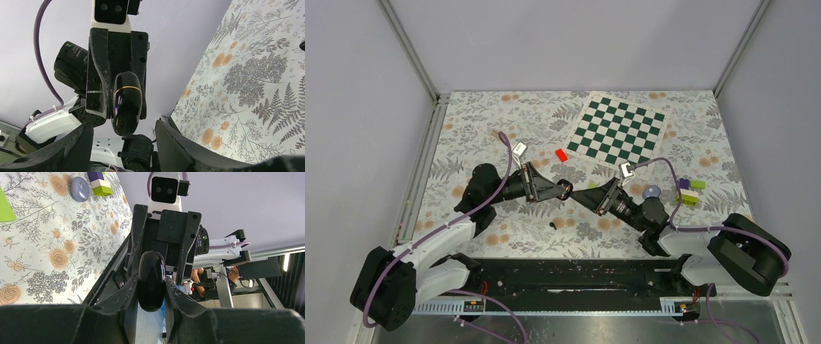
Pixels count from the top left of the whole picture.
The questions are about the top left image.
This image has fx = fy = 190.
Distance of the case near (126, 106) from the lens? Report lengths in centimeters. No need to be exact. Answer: 14 centimeters from the camera.
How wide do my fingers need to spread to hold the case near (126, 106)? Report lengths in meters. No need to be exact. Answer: Close to 0.02 meters.
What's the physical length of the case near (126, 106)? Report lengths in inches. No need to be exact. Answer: Maybe 2 inches.
